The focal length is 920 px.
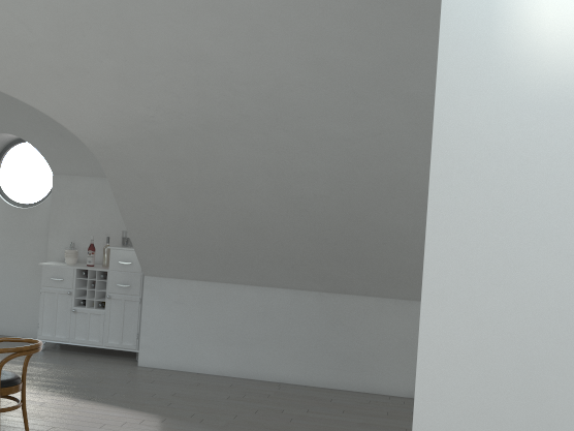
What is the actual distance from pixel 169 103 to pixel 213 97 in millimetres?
368

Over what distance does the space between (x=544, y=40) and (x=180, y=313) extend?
6.08 meters

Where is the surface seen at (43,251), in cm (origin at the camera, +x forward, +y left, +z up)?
(1019, 275, -41)

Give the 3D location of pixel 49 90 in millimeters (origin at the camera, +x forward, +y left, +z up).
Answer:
(7016, 1860, 977)

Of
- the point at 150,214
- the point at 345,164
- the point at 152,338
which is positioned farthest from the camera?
the point at 152,338

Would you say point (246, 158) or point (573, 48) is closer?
point (573, 48)

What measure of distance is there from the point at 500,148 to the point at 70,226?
7.16 metres

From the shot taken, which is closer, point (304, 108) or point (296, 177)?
point (304, 108)

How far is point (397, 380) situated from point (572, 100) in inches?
218

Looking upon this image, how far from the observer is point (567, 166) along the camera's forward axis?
3.58 metres

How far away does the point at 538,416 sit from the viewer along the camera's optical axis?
3.60 m

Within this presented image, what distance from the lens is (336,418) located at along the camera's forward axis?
7.66m

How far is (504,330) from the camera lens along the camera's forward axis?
142 inches

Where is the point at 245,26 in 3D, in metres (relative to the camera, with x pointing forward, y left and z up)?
(6.18, 0.28, 1.28)

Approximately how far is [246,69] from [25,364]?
255 cm

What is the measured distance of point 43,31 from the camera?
255 inches

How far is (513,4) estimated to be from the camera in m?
3.61

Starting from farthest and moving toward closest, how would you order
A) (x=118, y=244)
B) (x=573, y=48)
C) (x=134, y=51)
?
1. (x=118, y=244)
2. (x=134, y=51)
3. (x=573, y=48)

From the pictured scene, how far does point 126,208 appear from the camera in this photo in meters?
8.19

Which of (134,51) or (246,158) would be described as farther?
(246,158)

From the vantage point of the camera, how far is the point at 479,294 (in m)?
3.63

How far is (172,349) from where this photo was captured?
9.09 m

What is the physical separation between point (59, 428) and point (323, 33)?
337 cm
